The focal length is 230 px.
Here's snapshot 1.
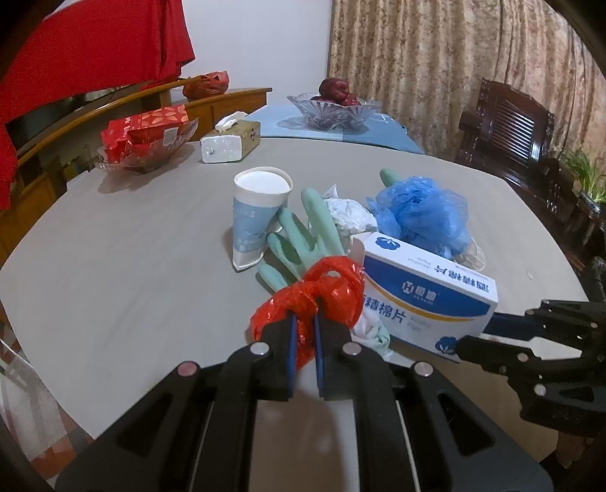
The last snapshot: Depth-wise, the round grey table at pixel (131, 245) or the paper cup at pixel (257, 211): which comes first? The paper cup
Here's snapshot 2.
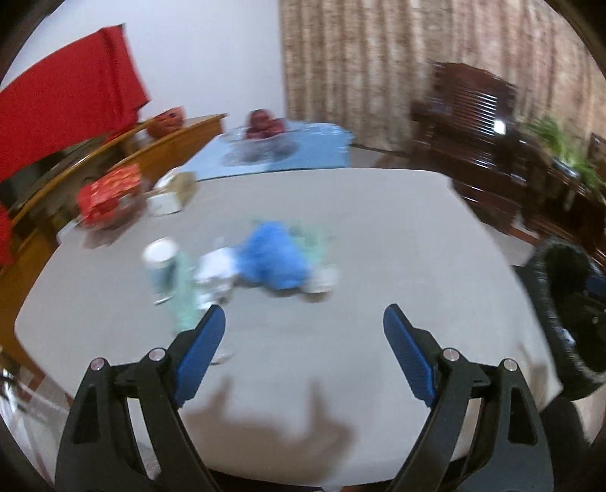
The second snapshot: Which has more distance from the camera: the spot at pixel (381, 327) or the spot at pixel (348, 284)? The spot at pixel (348, 284)
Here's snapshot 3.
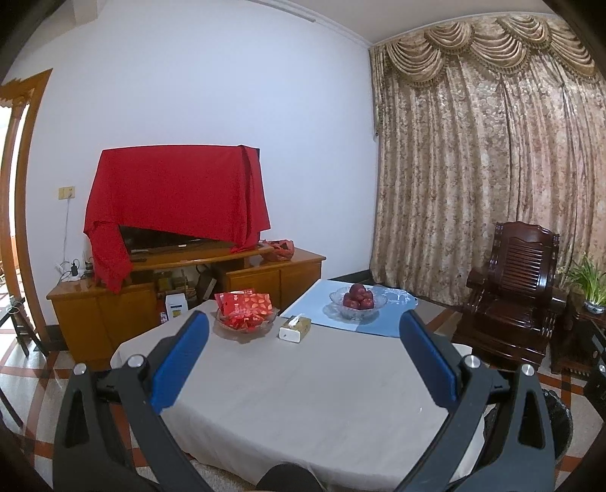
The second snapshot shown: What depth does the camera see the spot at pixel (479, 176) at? Approximately 102.8 centimetres
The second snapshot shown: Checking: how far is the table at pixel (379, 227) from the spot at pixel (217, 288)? Approximately 27.8 centimetres
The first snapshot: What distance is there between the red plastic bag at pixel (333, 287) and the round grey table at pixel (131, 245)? Approximately 26.4 centimetres
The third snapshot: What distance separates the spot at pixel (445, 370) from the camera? Approximately 7.0 centimetres
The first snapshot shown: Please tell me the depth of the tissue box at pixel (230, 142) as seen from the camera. Approximately 38.0 centimetres
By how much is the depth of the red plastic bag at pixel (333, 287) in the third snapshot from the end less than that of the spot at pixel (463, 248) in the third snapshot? 194.6 centimetres
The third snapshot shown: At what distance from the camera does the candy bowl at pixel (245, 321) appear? Approximately 79.0 centimetres
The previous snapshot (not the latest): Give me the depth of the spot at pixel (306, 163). Approximately 62.2 centimetres
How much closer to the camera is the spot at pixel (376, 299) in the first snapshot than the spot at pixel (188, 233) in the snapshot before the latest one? 28.0 centimetres
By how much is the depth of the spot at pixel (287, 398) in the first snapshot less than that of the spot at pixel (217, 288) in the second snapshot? 21.4 centimetres
